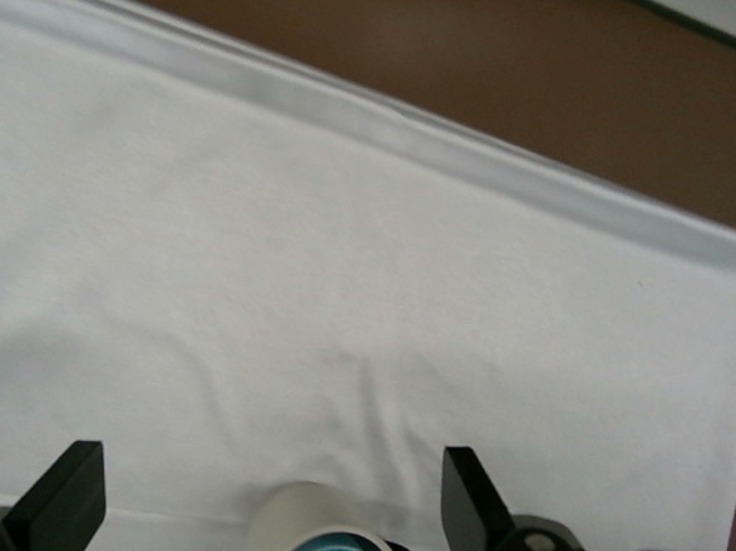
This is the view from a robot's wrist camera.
[request] how much further does the gripper need to advance to be level with the cloth at (277, 233)
[reply] It's 0.280 metres.
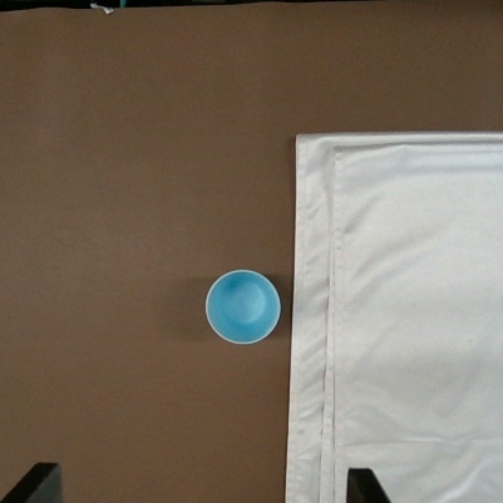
[request] how much further does the gripper need to advance to be level with the blue cup
[reply] It's 0.420 metres.
